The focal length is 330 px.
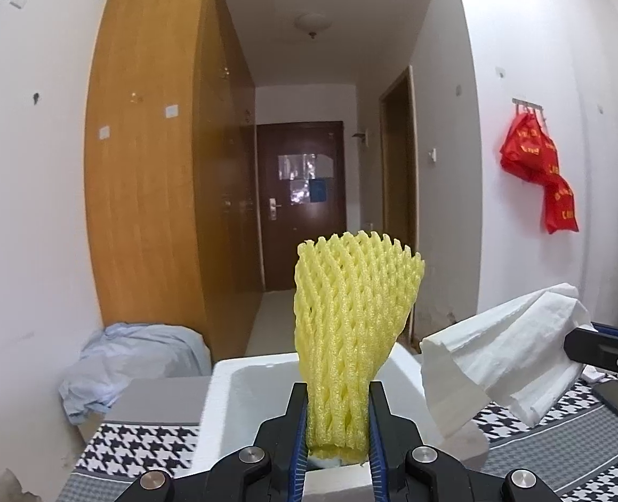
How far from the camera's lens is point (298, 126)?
3.777m

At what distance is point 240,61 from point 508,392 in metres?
3.060

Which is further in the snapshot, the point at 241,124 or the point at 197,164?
the point at 241,124

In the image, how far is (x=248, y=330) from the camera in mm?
2560

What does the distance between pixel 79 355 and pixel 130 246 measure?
1.811ft

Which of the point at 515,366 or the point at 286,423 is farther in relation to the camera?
the point at 515,366

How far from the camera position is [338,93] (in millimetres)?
3741

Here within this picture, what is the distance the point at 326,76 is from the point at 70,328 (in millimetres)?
3488

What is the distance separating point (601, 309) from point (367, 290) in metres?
2.251

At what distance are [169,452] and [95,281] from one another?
4.419ft

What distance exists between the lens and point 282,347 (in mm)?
2423

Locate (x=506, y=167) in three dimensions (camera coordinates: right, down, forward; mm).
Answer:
(870, -415, 1262)

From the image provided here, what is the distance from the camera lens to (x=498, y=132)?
1.272 meters

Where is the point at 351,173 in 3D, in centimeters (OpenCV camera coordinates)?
(49.2, -94.3, 388.2)

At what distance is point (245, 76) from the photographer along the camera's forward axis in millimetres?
2816

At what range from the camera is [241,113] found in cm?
275.3

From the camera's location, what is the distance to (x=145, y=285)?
4.595 ft

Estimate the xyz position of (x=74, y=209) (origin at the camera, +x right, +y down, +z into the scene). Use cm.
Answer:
(-108.2, -24.1, 123.6)

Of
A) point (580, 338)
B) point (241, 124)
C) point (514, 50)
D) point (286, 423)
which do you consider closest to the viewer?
point (286, 423)

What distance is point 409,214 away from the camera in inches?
96.03

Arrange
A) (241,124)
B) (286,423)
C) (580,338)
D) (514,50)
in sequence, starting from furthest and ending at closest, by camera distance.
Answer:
(241,124), (514,50), (580,338), (286,423)

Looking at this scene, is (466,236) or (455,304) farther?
(455,304)

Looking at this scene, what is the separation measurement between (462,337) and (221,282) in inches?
69.88
